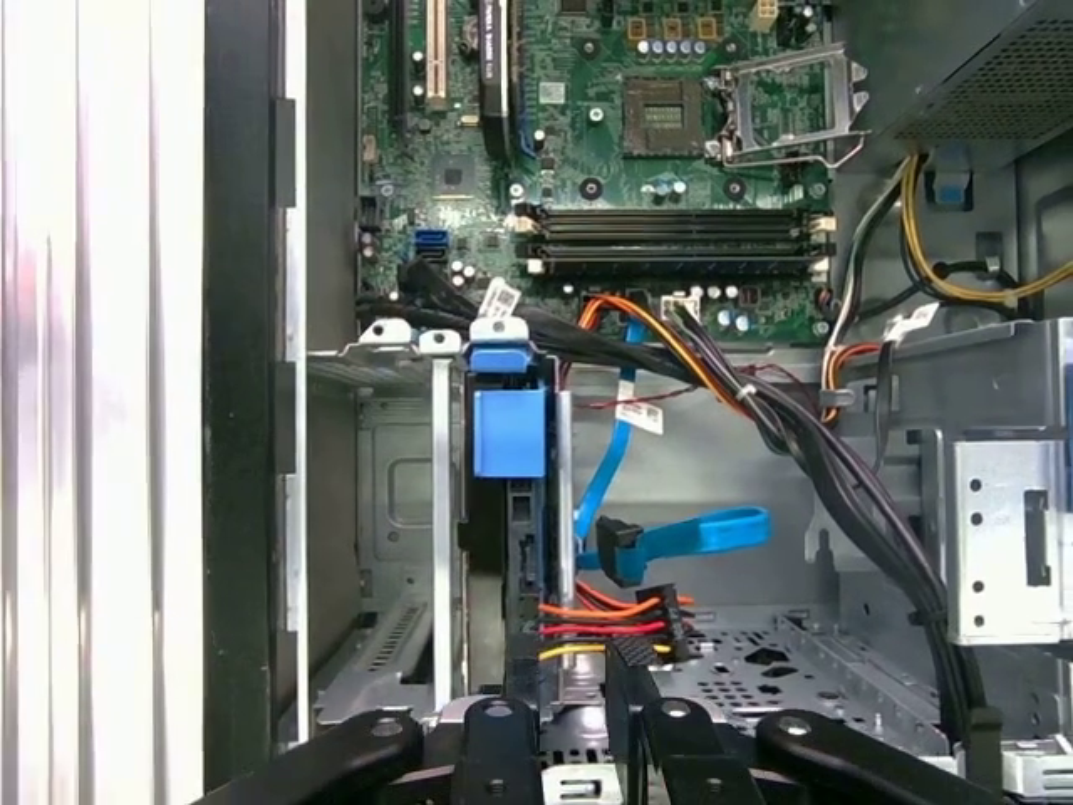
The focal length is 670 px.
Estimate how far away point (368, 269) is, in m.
0.340
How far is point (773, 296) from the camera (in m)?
0.344
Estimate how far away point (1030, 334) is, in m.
0.209
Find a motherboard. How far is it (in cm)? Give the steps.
Position in the image: (567, 150)
Opposite edges: (360, 159), (829, 173)
Size in the image = √((829 - 360)² + (173 - 159)²) = 469 px
Physical size ≈ 24.2 cm
Depth = focal length · physical size / size in the image = 670 · 24.2 / 469 = 34.6 cm
